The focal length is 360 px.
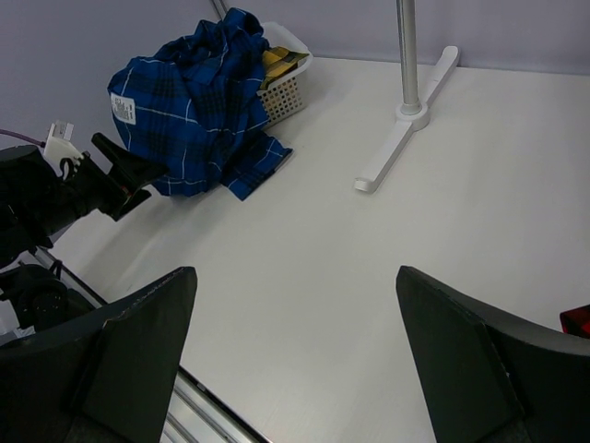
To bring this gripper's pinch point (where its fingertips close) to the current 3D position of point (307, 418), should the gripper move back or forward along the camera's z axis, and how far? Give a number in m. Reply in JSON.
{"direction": "forward", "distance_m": 0.272}

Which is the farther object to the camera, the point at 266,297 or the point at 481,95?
the point at 481,95

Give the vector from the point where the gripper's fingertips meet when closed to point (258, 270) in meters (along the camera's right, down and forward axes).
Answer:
(-0.061, 0.051, 0.415)

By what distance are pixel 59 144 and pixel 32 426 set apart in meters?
0.57

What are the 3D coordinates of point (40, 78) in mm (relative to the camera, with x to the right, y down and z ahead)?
(-504, -286, 695)

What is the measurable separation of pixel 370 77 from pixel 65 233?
28.99 inches

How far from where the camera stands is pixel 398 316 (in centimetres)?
45.6

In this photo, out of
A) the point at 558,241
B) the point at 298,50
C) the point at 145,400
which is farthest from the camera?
the point at 298,50

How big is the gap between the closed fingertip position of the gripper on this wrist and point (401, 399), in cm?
32.9

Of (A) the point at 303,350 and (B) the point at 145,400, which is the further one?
(A) the point at 303,350

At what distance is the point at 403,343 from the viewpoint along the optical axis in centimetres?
43.5

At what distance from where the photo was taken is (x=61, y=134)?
536 millimetres

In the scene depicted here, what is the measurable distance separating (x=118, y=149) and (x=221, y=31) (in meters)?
0.30

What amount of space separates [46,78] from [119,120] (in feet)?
0.70

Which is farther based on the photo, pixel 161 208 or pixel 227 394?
pixel 161 208

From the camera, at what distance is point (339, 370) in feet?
1.45

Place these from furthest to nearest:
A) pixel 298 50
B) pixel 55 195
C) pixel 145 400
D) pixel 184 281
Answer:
pixel 298 50 > pixel 55 195 > pixel 184 281 > pixel 145 400

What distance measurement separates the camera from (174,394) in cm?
49.0

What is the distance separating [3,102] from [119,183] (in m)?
0.33

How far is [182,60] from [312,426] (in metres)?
0.64

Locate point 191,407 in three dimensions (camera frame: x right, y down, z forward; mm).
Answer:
(-142, 240, 473)

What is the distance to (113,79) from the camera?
0.63 meters

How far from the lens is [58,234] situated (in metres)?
0.81

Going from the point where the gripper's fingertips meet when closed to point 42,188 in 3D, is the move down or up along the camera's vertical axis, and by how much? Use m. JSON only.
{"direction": "up", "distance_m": 0.068}

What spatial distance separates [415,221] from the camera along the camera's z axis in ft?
1.73

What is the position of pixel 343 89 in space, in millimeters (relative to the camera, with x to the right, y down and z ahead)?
(94, -288, 761)

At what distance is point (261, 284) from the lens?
547 mm
